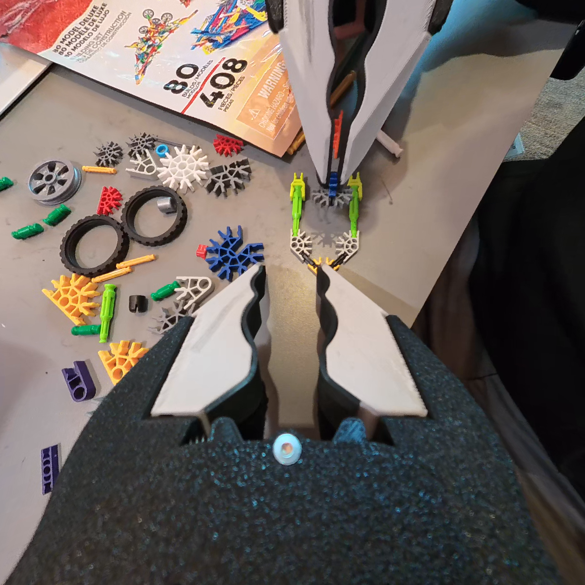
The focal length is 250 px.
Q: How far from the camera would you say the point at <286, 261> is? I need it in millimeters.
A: 161
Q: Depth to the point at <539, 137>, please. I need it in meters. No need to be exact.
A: 0.98
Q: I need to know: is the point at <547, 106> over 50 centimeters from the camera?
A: Yes
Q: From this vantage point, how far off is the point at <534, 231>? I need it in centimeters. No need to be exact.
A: 18
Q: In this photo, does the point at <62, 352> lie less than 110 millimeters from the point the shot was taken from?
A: No
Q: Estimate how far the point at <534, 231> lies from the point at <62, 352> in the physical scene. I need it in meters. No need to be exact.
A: 0.34
